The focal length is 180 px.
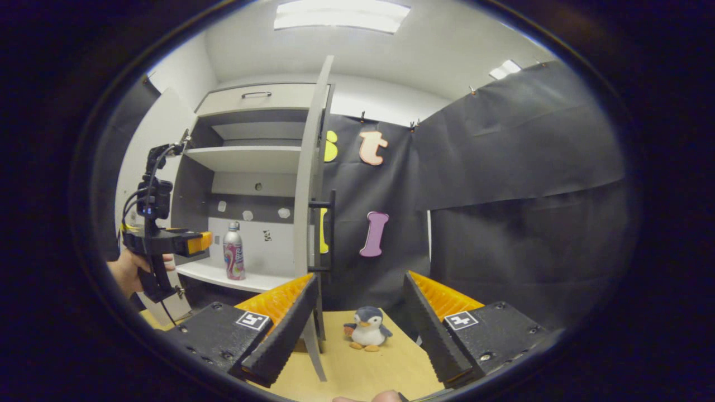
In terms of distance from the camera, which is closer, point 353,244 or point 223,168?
point 223,168

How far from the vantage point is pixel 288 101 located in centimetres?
45.2

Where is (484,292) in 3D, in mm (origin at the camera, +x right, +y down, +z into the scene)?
(541, 424, 529)

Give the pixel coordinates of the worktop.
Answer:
(368, 368)

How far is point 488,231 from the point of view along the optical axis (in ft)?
1.921

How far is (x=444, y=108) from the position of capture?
32.09 inches

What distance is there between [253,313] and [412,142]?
1249 millimetres

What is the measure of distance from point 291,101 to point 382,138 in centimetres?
71.8

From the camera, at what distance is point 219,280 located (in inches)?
13.35

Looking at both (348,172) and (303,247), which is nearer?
(303,247)

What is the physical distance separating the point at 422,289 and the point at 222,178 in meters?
0.729

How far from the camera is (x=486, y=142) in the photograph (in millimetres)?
575

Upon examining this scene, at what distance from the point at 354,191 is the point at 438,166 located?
486 millimetres

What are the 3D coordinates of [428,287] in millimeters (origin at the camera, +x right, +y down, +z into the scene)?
(53, 71, 113)

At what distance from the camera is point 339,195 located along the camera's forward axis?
0.930 m

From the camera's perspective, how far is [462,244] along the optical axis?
69.3cm

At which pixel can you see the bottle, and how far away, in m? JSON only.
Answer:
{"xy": [233, 251], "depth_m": 0.385}

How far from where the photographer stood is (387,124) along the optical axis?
3.597ft
